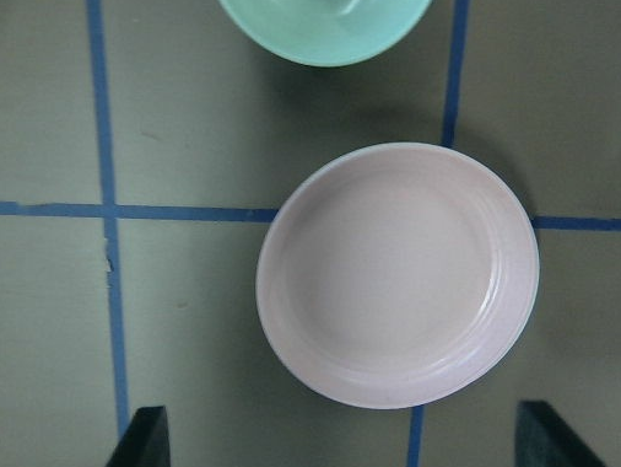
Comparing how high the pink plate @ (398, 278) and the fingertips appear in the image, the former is higher.
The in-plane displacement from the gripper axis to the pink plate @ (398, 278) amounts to 7.1 centimetres to the right and 2.7 centimetres down.
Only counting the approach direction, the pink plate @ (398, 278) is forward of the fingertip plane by 29.6 centimetres.
